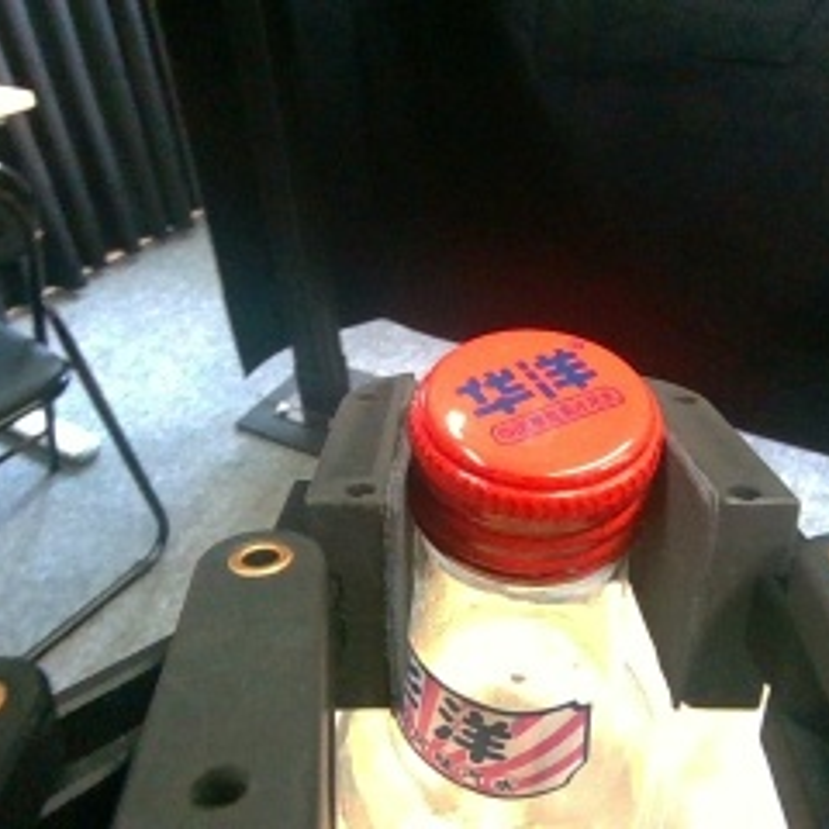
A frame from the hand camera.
width of the red cap at 533,412: 2.9 cm
estimated depth of the red cap at 533,412: 9.0 cm
depth to the label at 506,751: 9.6 cm
